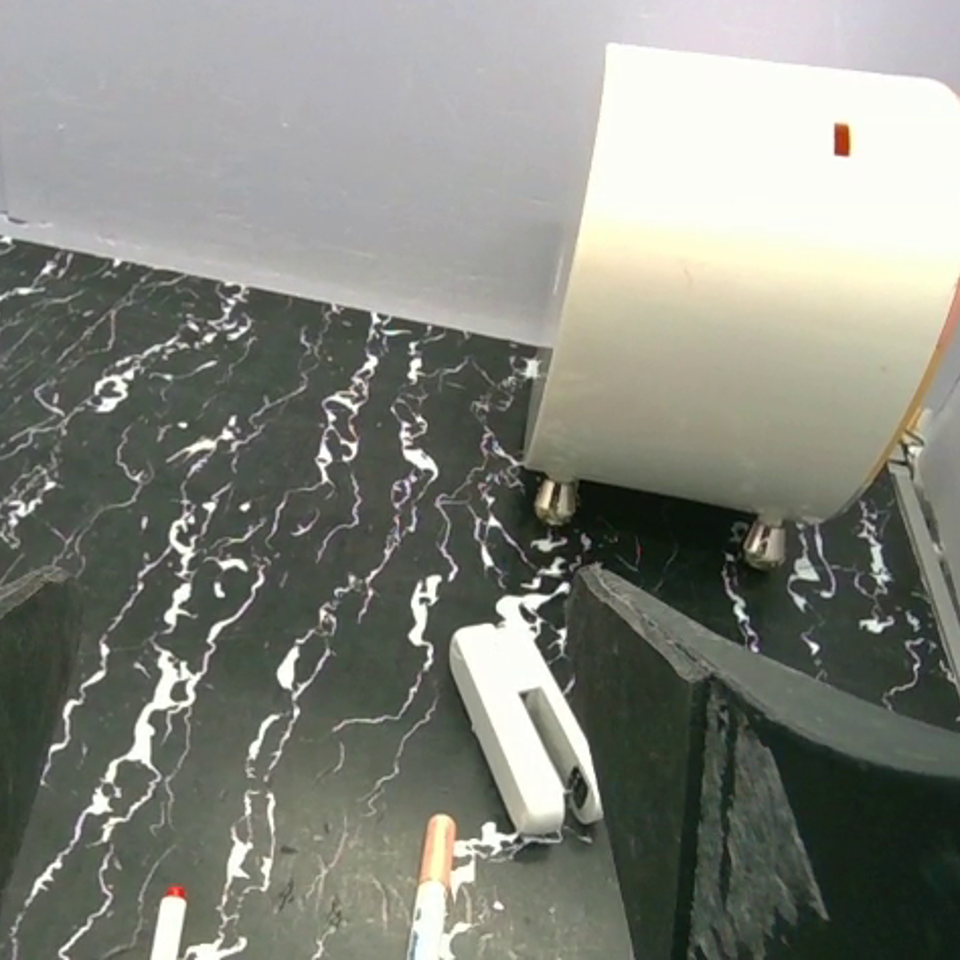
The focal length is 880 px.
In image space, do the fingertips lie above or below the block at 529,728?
Above
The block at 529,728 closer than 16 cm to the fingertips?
No
